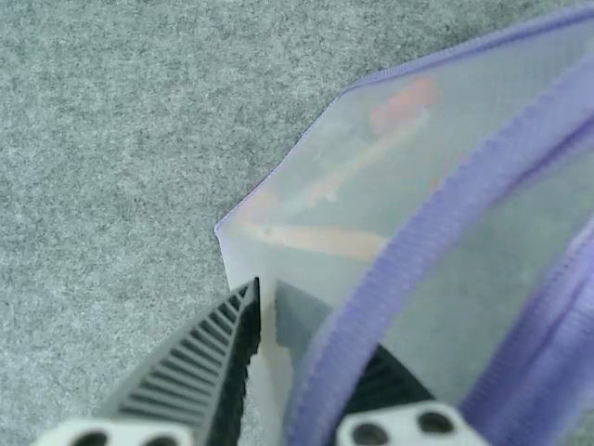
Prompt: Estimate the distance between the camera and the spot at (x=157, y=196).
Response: roughly 0.274m

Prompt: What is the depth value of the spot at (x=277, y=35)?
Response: roughly 0.273m

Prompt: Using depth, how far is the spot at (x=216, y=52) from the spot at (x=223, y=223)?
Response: roughly 0.112m

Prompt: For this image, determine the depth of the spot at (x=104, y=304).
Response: roughly 0.273m

